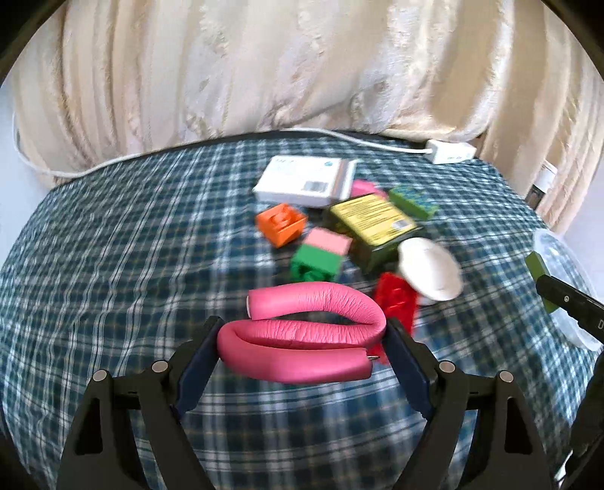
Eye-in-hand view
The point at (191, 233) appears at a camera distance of two hundred twenty-one millimetres.
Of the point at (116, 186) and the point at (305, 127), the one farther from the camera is the point at (305, 127).
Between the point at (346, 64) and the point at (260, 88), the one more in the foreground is the point at (346, 64).
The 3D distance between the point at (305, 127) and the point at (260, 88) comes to one hundred twenty-eight millimetres.
